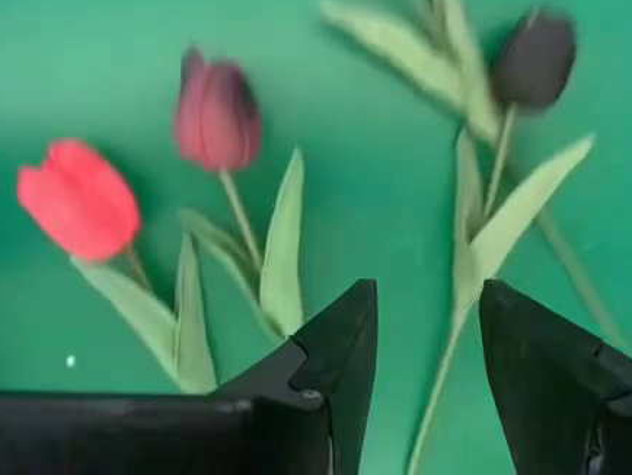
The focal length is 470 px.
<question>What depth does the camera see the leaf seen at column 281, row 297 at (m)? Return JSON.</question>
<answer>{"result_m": 0.214}</answer>
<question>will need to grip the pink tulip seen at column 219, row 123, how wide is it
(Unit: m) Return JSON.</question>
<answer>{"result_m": 0.029}</answer>
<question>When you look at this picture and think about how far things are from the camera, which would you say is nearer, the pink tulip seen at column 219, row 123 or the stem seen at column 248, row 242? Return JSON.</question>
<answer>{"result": "pink tulip"}</answer>
